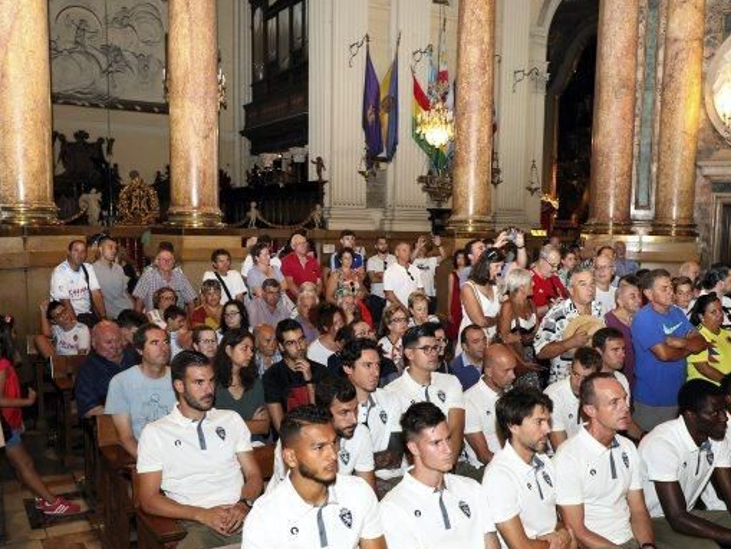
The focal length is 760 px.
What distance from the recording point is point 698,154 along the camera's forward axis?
1339cm

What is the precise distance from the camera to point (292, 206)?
17629 mm

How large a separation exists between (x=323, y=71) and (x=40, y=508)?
11424 mm

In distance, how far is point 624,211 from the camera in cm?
1218

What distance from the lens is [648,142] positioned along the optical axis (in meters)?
13.4

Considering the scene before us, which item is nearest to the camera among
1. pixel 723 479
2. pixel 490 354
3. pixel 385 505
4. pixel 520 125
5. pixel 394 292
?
pixel 385 505

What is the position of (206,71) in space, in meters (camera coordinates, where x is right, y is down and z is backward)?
(-2.11, -2.73, -10.65)

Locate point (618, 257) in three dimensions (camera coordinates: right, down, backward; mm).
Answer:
(3550, -235, -10372)

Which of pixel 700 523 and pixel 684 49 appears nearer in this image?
pixel 700 523

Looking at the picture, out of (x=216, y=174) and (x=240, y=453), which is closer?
(x=240, y=453)

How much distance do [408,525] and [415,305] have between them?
10.9 feet

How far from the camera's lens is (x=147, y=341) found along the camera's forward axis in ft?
16.9

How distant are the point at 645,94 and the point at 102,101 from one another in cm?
1463

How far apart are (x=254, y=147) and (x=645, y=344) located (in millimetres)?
17797

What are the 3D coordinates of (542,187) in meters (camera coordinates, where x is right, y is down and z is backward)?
(4.70, -2.31, -19.89)

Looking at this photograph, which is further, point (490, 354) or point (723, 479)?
point (490, 354)

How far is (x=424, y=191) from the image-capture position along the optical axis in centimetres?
1608

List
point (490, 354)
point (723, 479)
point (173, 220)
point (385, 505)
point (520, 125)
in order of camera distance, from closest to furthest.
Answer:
1. point (385, 505)
2. point (723, 479)
3. point (490, 354)
4. point (173, 220)
5. point (520, 125)

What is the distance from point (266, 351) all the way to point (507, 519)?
10.7 feet

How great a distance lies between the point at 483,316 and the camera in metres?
6.93

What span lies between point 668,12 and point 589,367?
33.6 ft

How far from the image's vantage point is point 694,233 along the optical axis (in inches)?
489

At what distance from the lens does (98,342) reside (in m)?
6.05
